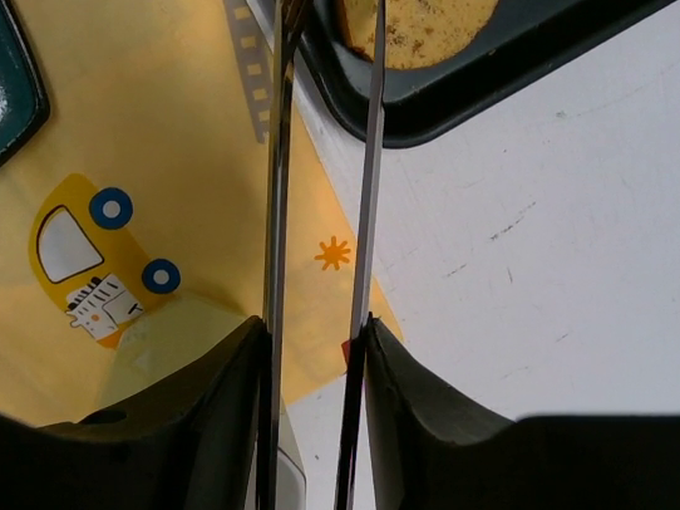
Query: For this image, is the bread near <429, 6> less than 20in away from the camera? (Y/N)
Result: Y.
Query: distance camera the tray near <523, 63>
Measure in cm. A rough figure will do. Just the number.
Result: 23
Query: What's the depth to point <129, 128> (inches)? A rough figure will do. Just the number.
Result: 8
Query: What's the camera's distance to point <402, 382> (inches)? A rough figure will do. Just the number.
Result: 4
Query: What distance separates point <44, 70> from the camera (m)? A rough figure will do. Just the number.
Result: 0.19
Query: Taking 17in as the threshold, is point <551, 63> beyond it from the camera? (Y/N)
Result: N.
